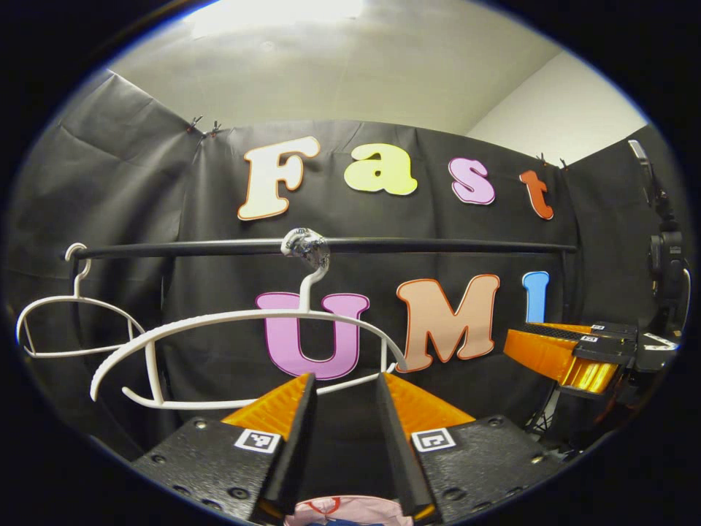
Check: the point at (x=331, y=299) nearer than 900 mm to camera? Return a boolean.
True
how about the point at (x=434, y=424), is it farther than 30 mm from the camera
Return a boolean.
True
What's the z-distance of the point at (x=433, y=221) from the camera in millimeters? Number only.
657
